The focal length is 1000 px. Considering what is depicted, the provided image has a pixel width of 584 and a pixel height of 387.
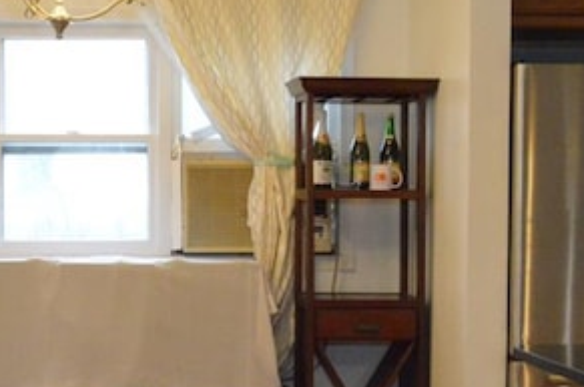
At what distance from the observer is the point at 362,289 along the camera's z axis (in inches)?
173

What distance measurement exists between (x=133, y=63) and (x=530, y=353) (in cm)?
240

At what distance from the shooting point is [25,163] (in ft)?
14.1

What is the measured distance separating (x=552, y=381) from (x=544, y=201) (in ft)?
2.11

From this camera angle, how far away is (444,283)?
13.1 ft

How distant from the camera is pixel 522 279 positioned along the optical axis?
3.69 m

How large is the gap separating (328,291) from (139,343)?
2.95ft

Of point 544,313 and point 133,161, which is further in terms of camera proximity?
point 133,161

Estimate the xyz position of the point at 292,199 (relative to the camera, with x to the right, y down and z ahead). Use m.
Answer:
(0.00, 0.03, 4.21)

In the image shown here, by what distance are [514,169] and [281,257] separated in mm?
1012

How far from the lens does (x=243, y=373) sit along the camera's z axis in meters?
3.99

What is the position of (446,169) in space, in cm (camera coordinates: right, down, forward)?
(59, -9, 400)

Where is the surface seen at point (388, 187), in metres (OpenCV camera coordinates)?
(0.38, -0.02, 4.09)

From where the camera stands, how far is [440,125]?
4.08m

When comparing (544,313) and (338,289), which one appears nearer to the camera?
(544,313)

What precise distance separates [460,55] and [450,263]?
781 millimetres

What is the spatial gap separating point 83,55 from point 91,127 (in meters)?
0.32

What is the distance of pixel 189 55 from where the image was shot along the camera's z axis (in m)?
4.17

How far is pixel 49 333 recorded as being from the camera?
12.8 ft

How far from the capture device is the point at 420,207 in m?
4.14
